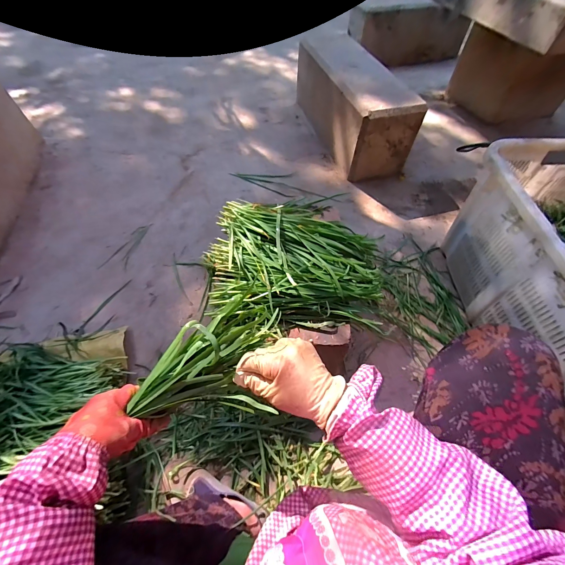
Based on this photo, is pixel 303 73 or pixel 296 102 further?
pixel 296 102

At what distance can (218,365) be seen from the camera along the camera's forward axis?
1.124 feet

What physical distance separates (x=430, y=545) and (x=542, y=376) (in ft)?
0.71

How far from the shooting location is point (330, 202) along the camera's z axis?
1.03 m

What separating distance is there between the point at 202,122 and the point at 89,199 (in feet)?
2.15

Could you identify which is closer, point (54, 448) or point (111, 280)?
point (54, 448)

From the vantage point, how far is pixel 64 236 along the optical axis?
93.7 centimetres

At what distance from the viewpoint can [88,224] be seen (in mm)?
967

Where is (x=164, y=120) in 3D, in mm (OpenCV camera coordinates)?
(-570, -780, 1315)

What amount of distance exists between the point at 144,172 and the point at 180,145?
233 millimetres

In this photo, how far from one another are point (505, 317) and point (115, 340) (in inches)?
37.82

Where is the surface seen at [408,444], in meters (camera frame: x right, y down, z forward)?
(0.128, 0.165, 0.278)

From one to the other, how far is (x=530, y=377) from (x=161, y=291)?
0.85 meters

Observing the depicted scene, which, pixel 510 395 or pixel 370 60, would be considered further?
pixel 370 60

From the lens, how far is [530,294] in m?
0.57

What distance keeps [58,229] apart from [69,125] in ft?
2.15

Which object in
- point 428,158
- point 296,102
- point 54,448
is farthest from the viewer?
point 296,102

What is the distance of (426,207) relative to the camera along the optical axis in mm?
1033

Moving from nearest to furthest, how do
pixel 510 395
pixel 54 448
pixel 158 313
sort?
pixel 54 448 < pixel 510 395 < pixel 158 313

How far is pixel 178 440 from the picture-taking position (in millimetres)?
617

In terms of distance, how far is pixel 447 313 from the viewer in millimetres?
793

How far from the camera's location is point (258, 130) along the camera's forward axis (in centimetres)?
128.3

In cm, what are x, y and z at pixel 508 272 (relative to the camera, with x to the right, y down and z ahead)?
(51.0, -2.3, 61.6)
